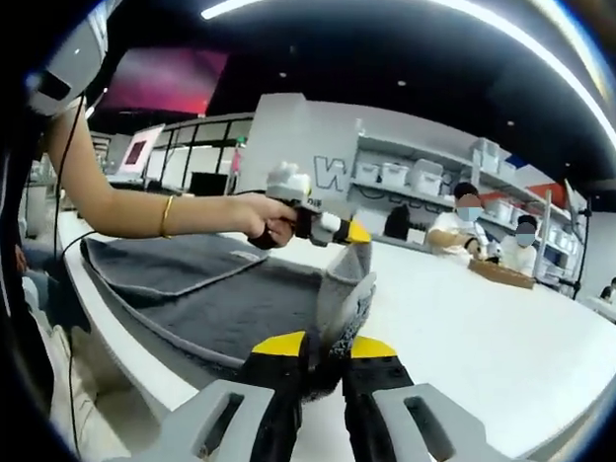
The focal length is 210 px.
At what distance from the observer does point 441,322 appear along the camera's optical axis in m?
0.245

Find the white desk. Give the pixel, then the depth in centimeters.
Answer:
(464,328), 22.5 centimeters

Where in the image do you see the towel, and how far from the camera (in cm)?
(217,299), 21.1 cm

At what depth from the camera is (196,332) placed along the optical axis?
0.474 ft

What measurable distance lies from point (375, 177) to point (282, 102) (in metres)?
1.924

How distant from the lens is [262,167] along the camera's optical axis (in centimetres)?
297.8

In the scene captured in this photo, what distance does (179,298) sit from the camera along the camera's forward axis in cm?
18.5

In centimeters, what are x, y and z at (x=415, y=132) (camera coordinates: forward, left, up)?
(258.4, -157.4, 149.5)

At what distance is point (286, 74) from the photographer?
236.3 centimetres

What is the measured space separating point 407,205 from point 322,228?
2.744 m

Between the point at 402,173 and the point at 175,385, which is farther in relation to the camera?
the point at 402,173

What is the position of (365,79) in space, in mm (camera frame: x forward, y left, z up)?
(2156, -727, 2022)

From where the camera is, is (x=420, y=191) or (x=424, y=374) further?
(x=420, y=191)

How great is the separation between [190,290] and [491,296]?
67.9cm

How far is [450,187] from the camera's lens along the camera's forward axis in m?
2.460

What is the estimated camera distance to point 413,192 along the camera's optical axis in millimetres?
2040

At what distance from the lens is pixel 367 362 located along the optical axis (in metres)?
0.072

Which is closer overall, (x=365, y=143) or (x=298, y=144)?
(x=365, y=143)

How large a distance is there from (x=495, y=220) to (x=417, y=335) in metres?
2.810
